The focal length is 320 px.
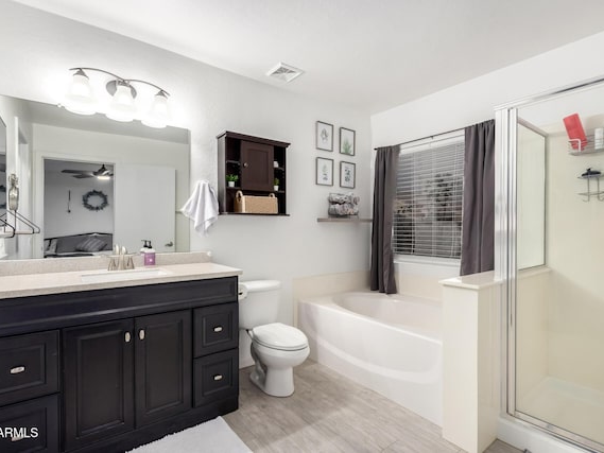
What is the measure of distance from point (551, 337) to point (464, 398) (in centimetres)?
96

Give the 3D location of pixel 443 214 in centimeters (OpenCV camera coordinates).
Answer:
(137, -11, 311)

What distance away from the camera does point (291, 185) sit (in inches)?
124

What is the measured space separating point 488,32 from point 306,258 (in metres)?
2.30

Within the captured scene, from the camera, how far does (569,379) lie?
216 centimetres

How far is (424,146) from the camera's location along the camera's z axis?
10.6 feet

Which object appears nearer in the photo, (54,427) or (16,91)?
(54,427)

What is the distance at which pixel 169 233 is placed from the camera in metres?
2.42

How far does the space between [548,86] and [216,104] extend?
2.58 meters

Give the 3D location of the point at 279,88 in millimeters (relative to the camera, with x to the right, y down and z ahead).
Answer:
(-212, -1313, 3049)

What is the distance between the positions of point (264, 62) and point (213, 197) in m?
1.16

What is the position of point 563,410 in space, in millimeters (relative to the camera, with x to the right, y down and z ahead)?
(1567, 1102, 1921)

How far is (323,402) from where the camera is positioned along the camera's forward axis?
226cm

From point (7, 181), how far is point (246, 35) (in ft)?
5.60

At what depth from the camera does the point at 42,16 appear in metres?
1.97

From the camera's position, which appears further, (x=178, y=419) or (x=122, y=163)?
(x=122, y=163)

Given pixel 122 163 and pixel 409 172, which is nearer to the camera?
pixel 122 163

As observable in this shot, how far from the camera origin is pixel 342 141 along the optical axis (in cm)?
351

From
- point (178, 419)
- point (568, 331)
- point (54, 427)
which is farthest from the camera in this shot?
point (568, 331)

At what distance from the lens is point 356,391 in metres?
2.40

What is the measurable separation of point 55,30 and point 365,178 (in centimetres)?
295

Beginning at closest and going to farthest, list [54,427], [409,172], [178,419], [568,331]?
1. [54,427]
2. [178,419]
3. [568,331]
4. [409,172]

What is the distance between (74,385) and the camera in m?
1.58
